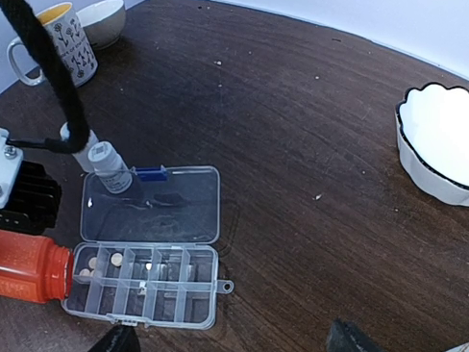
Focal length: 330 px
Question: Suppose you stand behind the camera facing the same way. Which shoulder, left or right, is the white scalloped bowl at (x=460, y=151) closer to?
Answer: Right

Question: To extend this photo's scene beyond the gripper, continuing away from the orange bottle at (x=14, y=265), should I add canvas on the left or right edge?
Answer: Right

